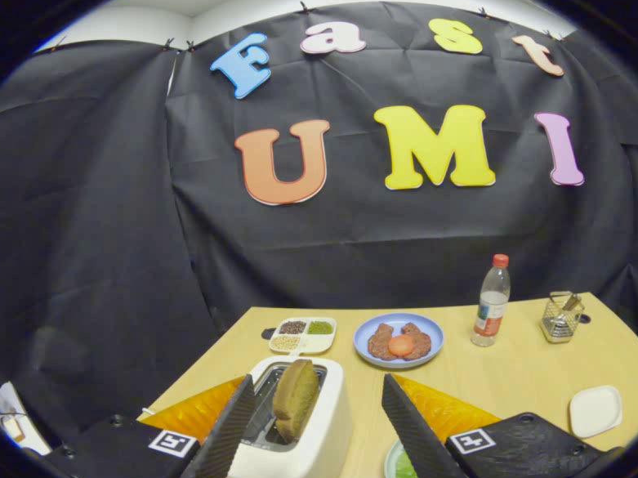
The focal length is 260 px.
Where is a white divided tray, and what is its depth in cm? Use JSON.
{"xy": [302, 336], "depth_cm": 64.6}
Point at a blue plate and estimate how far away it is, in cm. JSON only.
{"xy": [399, 340], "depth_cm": 55.8}
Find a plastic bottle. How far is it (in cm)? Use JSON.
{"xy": [491, 301], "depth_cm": 45.9}
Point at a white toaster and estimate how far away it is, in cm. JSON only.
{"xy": [301, 456], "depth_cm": 17.6}
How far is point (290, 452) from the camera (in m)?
0.18
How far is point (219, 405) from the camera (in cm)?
10.2
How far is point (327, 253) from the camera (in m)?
0.87
